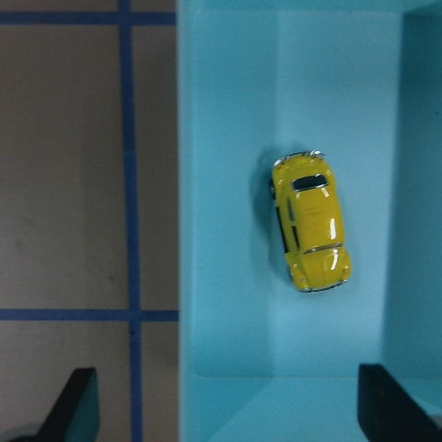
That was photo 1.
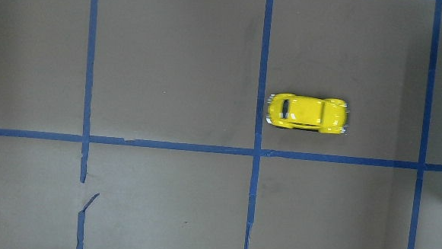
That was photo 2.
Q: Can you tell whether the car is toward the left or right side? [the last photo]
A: Right.
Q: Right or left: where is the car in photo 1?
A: Right.
